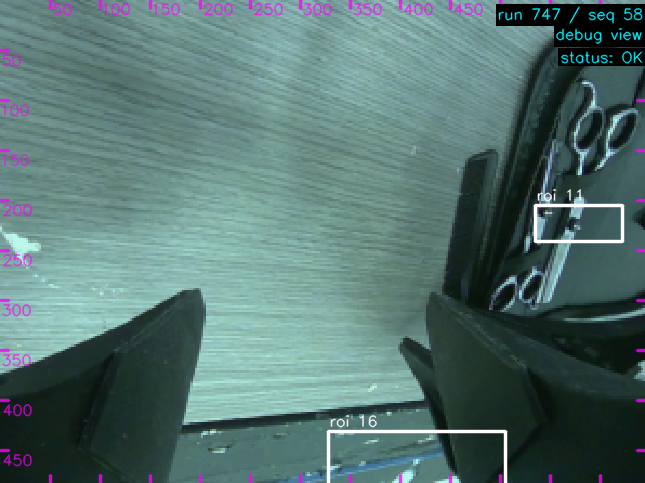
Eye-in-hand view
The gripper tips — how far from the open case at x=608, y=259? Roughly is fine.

293 mm.

